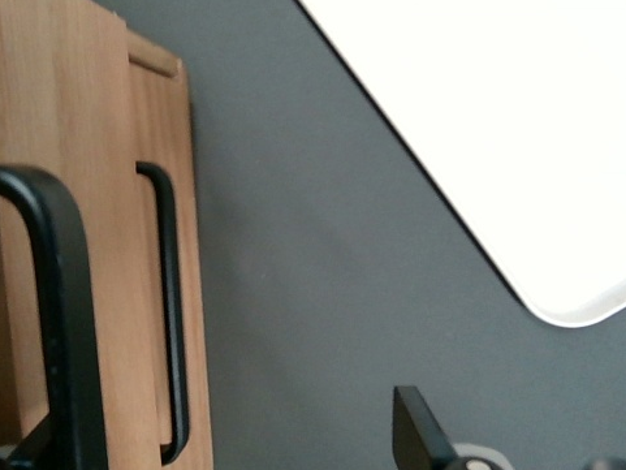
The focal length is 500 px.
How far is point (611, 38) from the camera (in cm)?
32.3
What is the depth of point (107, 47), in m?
0.225
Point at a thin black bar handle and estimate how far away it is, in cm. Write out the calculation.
Location: (163, 185)
Endpoints: (154, 164), (179, 455)
Size in the image = sqrt((179 - 154)^2 + (455 - 164)^2) = 292 px
Physical size ≈ 15.9 cm
Distance = focal length * physical size / size in the image = 500 * 15.9 / 292 = 27.2 cm
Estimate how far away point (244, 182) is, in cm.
38.8
